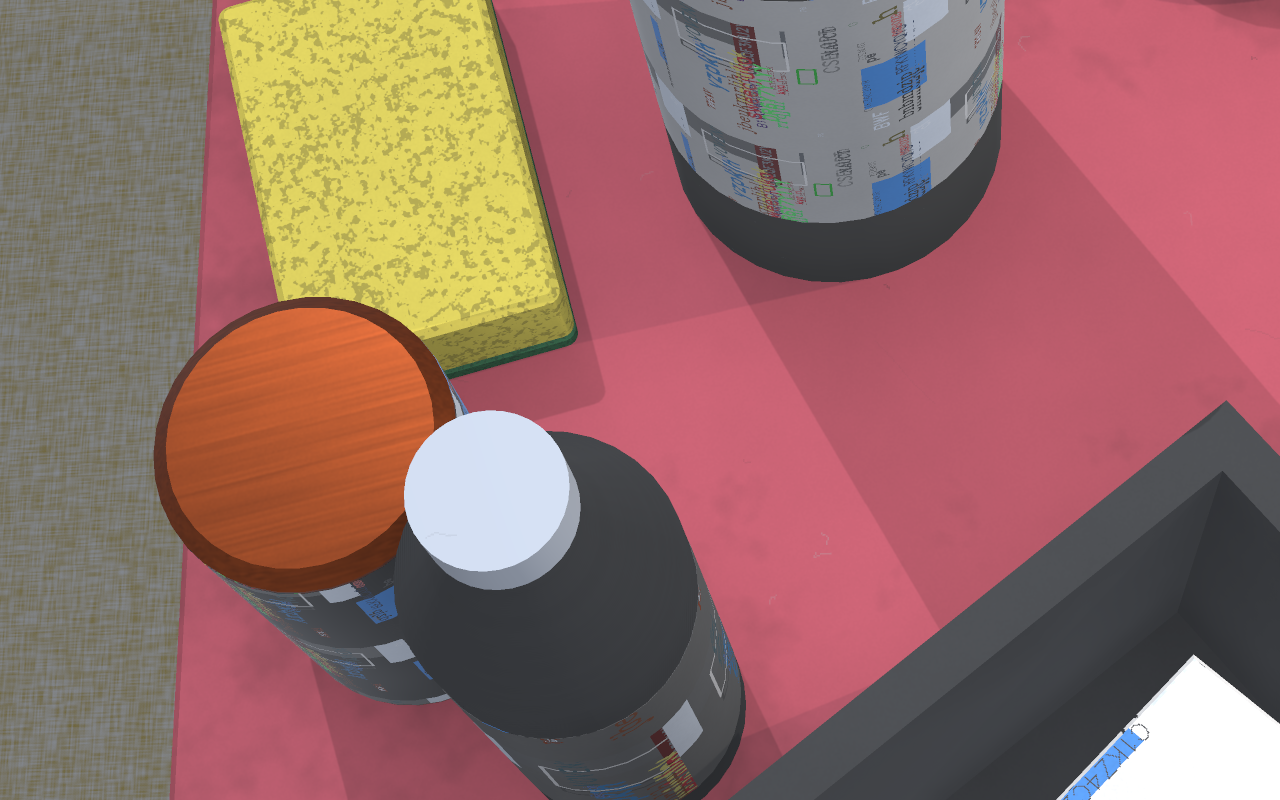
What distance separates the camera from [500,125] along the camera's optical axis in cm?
63.4

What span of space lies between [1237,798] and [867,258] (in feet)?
0.744

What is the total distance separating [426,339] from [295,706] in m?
0.100

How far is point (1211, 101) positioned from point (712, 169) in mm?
142

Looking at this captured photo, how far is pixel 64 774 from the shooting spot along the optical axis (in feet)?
4.882

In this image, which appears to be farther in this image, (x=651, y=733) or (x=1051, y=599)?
(x=651, y=733)

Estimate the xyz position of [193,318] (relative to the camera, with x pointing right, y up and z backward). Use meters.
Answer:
(-0.287, 0.052, -1.576)

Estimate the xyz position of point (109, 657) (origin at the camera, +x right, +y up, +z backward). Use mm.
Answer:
(-326, -158, -1509)

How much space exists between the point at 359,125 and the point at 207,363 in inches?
5.18

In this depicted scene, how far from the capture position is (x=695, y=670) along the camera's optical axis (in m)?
0.519

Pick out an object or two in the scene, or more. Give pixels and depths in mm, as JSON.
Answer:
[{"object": "bottle", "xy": [566, 612], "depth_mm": 460}]

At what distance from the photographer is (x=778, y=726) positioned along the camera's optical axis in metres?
0.608

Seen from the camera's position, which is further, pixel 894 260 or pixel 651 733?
pixel 894 260

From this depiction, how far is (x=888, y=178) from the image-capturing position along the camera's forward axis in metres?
0.587

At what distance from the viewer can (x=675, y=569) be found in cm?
48.3

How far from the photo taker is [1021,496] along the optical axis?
2.030ft

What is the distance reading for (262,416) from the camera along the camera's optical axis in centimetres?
52.0

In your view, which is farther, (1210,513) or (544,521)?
(1210,513)
